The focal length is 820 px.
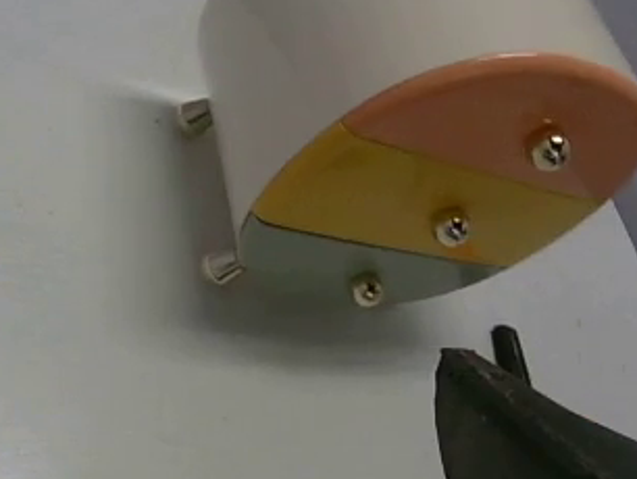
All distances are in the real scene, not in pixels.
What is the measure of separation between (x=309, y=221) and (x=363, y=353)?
6.32 inches

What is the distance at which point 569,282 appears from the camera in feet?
2.670

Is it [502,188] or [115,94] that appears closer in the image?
[502,188]

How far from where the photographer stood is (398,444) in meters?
0.565

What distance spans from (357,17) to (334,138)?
0.062m

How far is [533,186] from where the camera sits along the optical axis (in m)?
0.482

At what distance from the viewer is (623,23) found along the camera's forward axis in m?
0.954

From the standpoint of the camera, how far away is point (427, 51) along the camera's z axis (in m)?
0.397

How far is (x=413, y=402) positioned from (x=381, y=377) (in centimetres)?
3.0

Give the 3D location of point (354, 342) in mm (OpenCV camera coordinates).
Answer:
(25, 74, 590)

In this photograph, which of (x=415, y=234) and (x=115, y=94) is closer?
(x=415, y=234)

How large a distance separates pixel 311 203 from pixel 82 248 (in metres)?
0.148

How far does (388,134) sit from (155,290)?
185mm

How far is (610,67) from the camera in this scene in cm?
42.4

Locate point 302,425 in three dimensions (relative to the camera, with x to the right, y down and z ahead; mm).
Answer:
(-11, 119, 521)

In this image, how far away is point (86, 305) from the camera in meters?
0.469

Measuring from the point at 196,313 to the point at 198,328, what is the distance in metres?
0.010

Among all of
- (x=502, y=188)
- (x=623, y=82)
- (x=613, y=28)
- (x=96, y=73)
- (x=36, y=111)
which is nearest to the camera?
(x=623, y=82)

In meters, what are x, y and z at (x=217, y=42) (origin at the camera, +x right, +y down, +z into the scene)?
(-0.062, -0.119, 0.497)

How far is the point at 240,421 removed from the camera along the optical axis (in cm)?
49.4

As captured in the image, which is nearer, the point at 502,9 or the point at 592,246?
the point at 502,9

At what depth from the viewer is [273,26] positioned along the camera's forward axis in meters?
0.455

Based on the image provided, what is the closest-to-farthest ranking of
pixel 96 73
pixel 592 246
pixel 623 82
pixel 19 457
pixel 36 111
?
pixel 19 457 → pixel 623 82 → pixel 36 111 → pixel 96 73 → pixel 592 246
